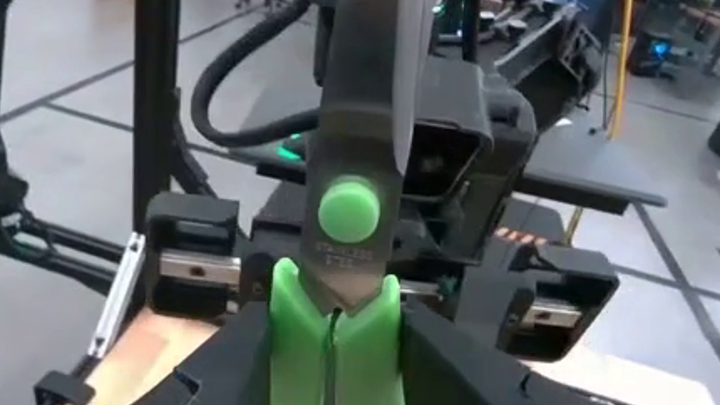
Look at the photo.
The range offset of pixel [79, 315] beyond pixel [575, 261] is 1476 millimetres.
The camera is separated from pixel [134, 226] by 630 millimetres.
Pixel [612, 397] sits 740 millimetres from the camera.
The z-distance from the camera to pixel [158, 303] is 214 millimetres.
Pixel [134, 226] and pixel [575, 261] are 541 millimetres apart.
